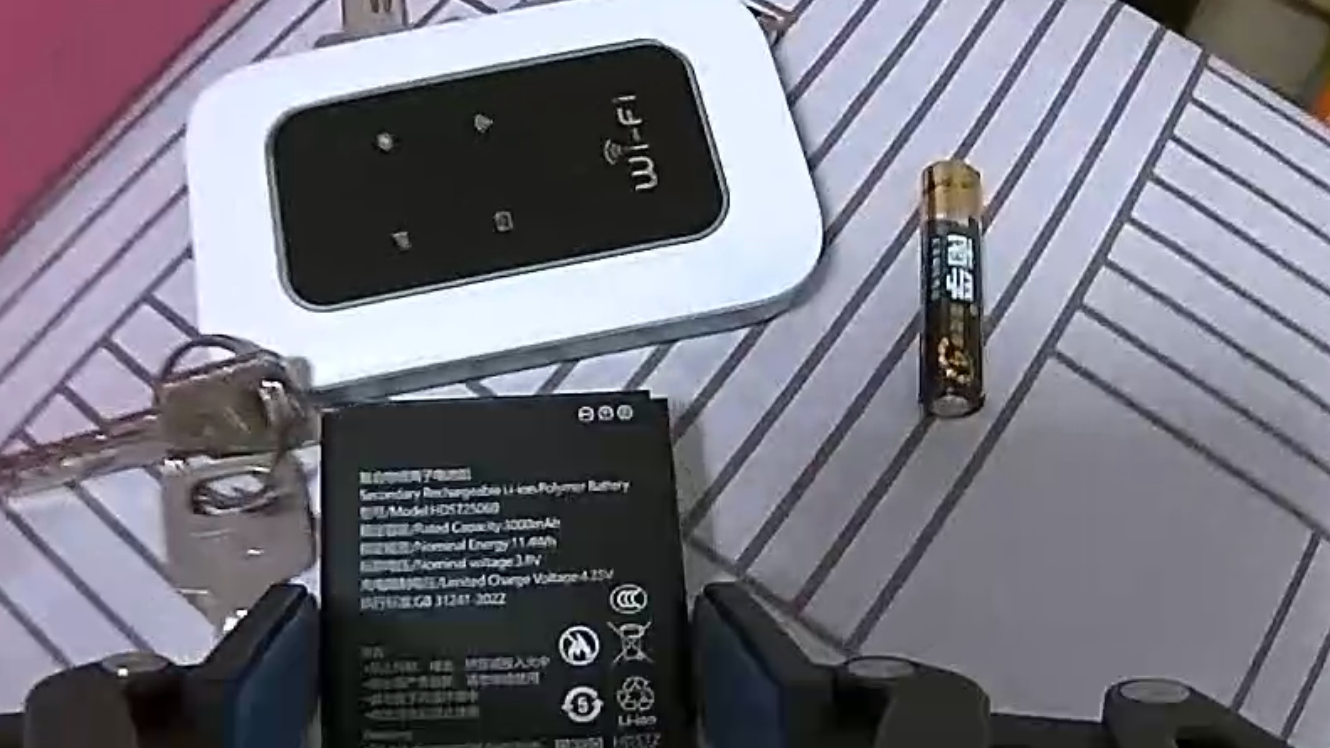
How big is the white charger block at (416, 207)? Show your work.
True size ≈ 9.8 cm
Opposite edges: (194, 250), (797, 136)
Apparent size = √((797 - 194)² + (250 - 136)²) = 614 px
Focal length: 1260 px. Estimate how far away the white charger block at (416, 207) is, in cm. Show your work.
Depth = focal length · true size / apparent size = 1260 · 9.8 / 614 = 20.1 cm
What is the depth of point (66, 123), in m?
0.22
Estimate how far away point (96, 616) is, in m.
0.19
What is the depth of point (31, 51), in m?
0.20
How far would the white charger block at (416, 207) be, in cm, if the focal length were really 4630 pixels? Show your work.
Depth = focal length · true size / apparent size = 4630 · 9.8 / 614 = 73.9 cm
